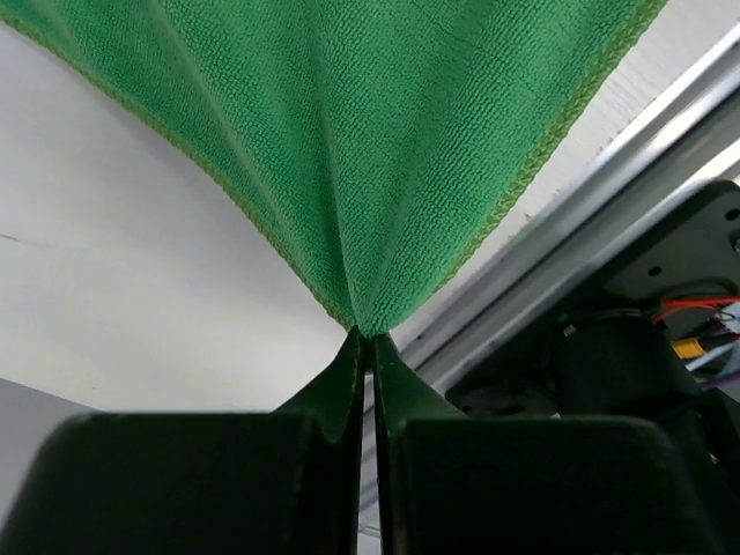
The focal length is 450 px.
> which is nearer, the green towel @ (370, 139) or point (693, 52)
the green towel @ (370, 139)
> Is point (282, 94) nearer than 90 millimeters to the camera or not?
no
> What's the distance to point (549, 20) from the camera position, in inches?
5.0 inches
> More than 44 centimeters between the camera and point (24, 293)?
no
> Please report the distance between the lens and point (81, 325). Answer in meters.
0.267 meters
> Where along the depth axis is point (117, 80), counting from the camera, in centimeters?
16.0 centimeters
